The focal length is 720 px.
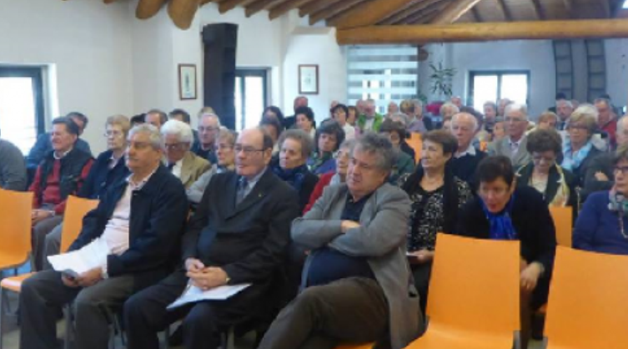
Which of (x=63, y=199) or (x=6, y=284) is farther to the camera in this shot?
(x=63, y=199)

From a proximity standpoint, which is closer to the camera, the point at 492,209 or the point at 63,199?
the point at 492,209

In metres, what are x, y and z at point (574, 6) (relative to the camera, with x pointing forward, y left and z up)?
(13.78, -4.96, 3.21)

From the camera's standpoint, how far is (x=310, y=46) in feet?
37.4

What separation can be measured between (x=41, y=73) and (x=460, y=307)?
5.90 metres

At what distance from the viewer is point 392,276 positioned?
2.85 metres

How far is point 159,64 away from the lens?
8.23 meters

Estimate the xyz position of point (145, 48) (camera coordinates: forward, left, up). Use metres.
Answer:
(8.27, 1.95, 1.46)

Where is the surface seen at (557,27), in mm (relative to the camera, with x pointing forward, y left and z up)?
(11418, -3850, 2315)

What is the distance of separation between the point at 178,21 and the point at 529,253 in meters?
5.93

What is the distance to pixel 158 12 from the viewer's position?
8.12 metres

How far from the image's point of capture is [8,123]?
7.15 meters

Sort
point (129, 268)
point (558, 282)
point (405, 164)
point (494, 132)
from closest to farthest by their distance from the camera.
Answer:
point (558, 282) → point (129, 268) → point (405, 164) → point (494, 132)

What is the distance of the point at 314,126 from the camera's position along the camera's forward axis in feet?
23.1

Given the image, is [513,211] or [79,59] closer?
[513,211]

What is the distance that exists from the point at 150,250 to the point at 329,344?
97 cm

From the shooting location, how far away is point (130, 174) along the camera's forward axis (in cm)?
351

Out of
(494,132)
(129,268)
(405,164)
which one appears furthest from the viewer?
(494,132)

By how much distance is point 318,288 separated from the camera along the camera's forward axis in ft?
9.00

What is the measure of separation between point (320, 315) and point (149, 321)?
795mm

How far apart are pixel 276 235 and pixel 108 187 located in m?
0.99

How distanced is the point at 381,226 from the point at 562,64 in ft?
44.3

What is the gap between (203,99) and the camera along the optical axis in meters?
8.79
